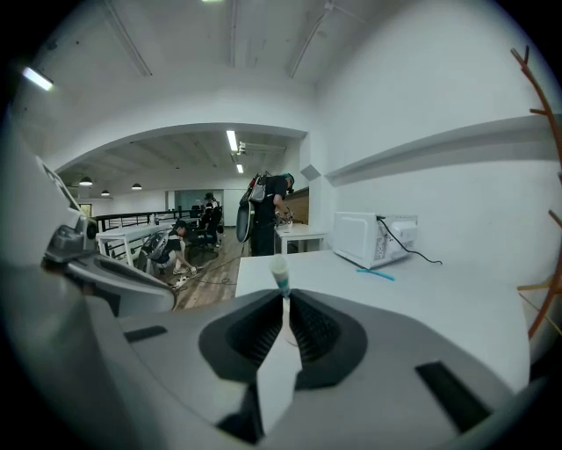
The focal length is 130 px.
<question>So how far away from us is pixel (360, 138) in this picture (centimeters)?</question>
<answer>roughly 99.4 cm</answer>
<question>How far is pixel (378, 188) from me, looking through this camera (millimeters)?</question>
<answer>roughly 1030 mm</answer>
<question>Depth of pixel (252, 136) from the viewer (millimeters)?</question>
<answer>roughly 3408 mm</answer>
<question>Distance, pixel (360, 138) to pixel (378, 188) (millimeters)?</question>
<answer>roughly 490 mm</answer>
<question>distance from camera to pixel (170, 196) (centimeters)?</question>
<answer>roughly 428.6 cm</answer>
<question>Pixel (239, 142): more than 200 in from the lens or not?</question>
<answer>no</answer>
